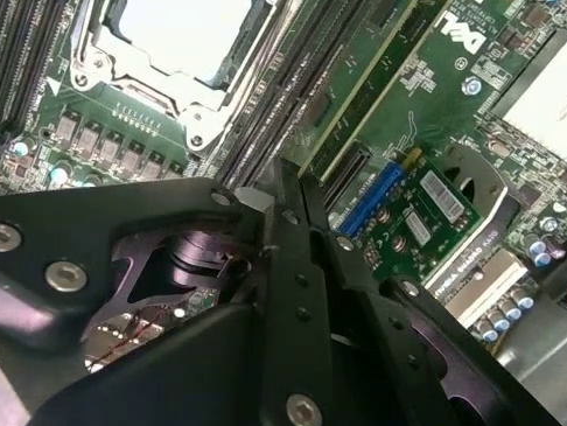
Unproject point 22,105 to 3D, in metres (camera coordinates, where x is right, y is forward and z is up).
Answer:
(-0.115, 0.196, 0.047)

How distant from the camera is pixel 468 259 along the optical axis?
0.545 feet

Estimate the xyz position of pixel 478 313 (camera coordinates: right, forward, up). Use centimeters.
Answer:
(10.3, 25.0, -5.3)

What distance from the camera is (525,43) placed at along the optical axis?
0.198 meters

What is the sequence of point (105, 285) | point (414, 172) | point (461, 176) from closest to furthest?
point (105, 285) < point (461, 176) < point (414, 172)

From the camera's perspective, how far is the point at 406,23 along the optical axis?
0.180 meters

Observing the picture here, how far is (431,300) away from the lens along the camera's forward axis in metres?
0.124

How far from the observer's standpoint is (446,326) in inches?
4.49

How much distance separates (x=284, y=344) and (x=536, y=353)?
23.3 cm

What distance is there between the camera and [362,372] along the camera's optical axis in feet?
0.288

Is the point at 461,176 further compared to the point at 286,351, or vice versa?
the point at 461,176

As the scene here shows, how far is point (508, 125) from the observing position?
0.216 meters

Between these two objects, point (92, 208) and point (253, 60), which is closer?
point (92, 208)

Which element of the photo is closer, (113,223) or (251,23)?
(113,223)

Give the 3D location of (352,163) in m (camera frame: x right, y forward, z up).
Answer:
(0.031, 0.212, 0.022)

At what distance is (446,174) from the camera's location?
190 millimetres

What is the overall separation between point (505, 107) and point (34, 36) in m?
0.202

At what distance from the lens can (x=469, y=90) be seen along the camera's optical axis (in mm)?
205

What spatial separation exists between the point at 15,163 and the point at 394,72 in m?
0.175

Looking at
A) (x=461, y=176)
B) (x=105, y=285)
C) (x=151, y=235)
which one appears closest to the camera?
(x=105, y=285)

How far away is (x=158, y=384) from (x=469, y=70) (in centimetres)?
19.0

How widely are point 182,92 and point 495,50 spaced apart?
0.439 ft

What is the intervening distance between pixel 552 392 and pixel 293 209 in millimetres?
190
